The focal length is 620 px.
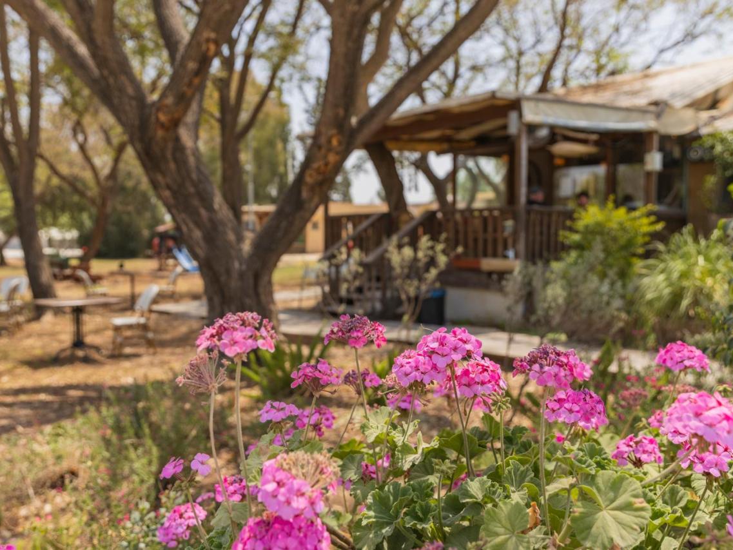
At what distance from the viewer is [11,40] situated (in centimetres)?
1669

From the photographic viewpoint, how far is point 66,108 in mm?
19663

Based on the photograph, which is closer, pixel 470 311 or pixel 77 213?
pixel 470 311

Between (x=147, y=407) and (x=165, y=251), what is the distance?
2771 centimetres

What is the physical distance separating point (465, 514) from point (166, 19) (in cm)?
711

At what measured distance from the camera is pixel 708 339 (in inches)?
155

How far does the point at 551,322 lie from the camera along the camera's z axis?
21.7 ft

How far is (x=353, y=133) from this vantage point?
6.43 meters

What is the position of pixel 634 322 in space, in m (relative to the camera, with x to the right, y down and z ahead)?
(3.54, 0.63, 8.25)

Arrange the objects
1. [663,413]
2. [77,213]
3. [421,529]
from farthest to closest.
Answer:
[77,213], [663,413], [421,529]

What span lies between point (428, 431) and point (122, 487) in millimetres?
2353

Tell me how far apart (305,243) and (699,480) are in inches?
1546

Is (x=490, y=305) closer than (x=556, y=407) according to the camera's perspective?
No

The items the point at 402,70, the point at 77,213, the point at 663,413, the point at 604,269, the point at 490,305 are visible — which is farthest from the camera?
the point at 77,213

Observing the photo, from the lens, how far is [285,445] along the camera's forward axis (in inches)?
67.2

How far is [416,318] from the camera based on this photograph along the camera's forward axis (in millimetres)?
10627

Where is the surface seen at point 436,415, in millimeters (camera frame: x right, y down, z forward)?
(631, 1276, 5628)

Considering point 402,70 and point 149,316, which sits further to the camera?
point 402,70

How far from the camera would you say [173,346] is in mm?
9574

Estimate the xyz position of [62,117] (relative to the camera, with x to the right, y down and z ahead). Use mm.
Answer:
(-10978, -5697, 22005)

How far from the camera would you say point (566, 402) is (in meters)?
1.63

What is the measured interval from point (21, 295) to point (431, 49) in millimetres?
10792

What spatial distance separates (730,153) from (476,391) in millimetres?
11801
